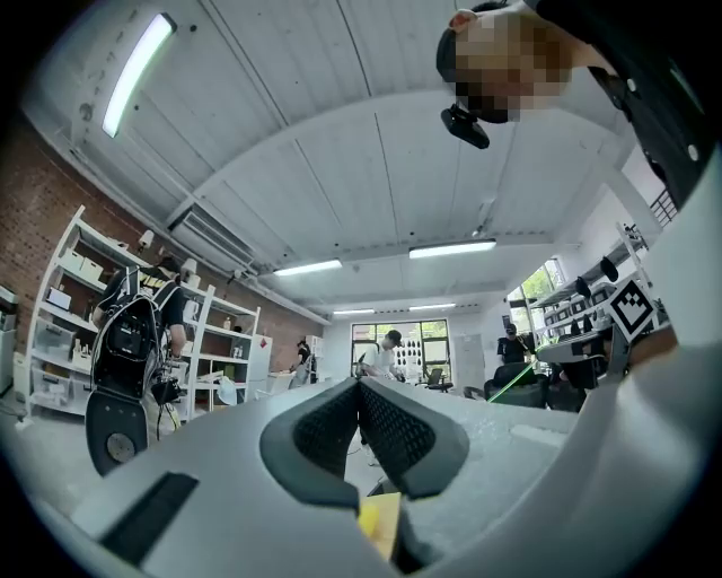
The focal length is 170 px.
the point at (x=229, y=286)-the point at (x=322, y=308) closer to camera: point at (x=229, y=286)
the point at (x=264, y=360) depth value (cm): 300
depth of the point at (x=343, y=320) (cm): 676
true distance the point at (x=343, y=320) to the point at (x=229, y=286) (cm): 442
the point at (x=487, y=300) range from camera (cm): 504
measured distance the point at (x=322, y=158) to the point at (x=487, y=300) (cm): 619
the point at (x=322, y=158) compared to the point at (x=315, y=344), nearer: point at (x=322, y=158)
